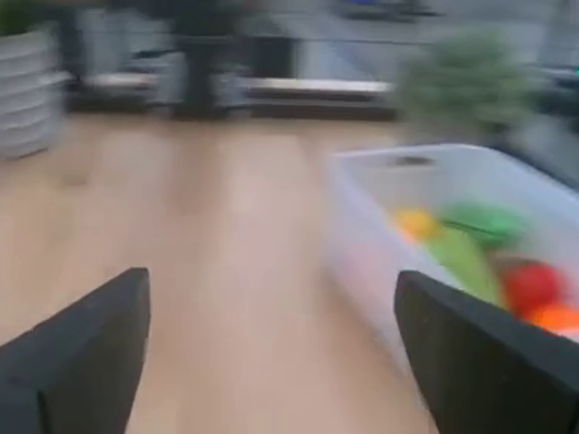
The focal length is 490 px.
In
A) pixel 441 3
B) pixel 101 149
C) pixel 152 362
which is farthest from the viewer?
pixel 441 3

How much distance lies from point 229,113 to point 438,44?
267mm

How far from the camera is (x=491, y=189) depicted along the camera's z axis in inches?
16.09

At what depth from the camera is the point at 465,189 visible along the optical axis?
414mm

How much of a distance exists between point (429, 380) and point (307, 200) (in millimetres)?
394

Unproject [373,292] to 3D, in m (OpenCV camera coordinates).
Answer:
(0.054, 0.049, 0.330)

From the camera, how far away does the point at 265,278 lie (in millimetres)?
374

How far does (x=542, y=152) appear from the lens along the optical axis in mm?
3094

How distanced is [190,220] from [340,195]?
0.152m

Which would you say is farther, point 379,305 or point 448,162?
point 448,162

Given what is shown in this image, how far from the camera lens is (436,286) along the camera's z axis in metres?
0.101

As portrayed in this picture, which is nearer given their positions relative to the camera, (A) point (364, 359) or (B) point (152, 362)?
(B) point (152, 362)

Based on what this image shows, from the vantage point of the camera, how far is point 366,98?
734 millimetres

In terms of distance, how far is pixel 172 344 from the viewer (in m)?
0.303

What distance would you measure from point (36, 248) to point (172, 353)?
0.156 m

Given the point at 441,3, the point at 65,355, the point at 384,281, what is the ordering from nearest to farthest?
the point at 65,355 < the point at 384,281 < the point at 441,3

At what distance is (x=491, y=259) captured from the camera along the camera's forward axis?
14.08 inches

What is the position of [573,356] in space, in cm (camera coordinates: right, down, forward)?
(4.0, 2.0, 7.6)

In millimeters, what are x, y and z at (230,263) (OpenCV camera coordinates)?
(-47, 37, 385)

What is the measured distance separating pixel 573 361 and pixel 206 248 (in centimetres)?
34.0

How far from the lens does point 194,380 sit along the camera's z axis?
0.282 metres

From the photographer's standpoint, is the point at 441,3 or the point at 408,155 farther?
the point at 441,3

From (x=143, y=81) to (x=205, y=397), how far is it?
1.802 ft
